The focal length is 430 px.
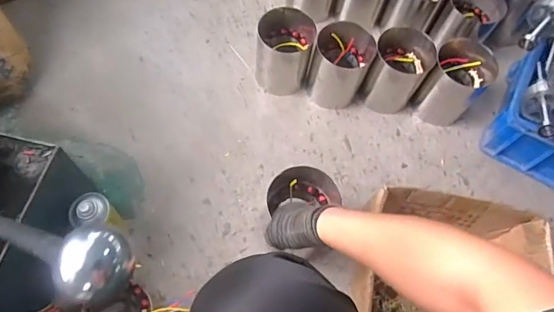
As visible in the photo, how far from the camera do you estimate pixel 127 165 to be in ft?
2.873

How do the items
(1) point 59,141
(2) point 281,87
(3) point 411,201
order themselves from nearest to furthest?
(3) point 411,201 < (1) point 59,141 < (2) point 281,87

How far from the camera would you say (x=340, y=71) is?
864mm

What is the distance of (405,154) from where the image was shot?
3.123 feet

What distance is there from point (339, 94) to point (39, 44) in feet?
2.329

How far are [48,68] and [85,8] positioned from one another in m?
0.198

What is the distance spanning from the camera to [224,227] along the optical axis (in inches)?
33.31

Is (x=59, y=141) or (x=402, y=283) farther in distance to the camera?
(x=59, y=141)

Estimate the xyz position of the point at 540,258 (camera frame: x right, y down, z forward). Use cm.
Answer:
(43.2, 16.7, 74.1)

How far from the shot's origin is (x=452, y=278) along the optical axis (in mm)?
413

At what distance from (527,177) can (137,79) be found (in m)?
0.885

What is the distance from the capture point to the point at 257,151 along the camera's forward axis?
3.021ft

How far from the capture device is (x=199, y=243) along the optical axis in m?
0.832

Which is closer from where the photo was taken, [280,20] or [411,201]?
[411,201]

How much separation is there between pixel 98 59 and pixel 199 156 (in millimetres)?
350

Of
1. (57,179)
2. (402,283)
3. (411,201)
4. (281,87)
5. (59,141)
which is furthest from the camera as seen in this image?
(281,87)

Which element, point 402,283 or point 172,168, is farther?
point 172,168

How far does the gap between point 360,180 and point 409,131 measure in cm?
16.8

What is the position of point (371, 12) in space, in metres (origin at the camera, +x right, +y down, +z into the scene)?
(0.230, -0.351, 1.037)

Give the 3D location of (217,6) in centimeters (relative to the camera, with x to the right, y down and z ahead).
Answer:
(-15.4, -38.4, 107.2)

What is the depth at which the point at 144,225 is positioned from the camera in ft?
2.779

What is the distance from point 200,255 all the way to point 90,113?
1.296 ft

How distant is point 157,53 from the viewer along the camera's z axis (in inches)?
39.15
